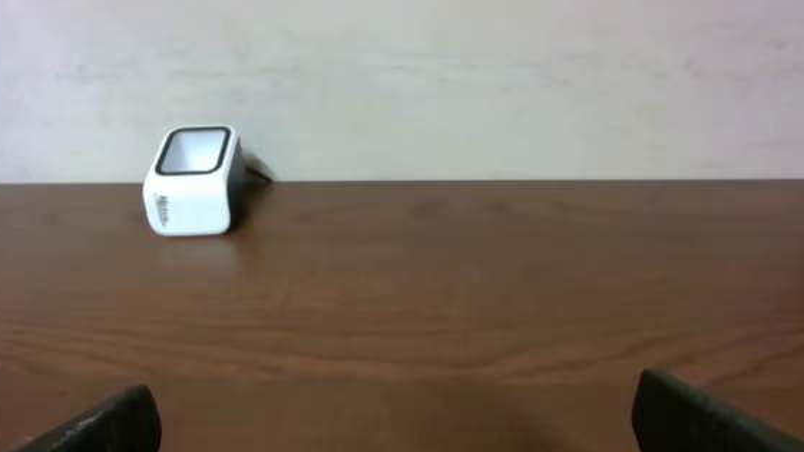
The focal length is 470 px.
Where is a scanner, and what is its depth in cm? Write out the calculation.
Position in the image: (195, 181)
Edges: (145, 180), (234, 180)
Apparent size = 234 - 145 = 89 px
Physical size: about 9.0 cm
Depth = focal length * physical size / apparent size = 470 * 9.0 / 89 = 47.5 cm
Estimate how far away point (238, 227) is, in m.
0.514
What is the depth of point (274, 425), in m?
0.290
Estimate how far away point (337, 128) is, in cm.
58.5
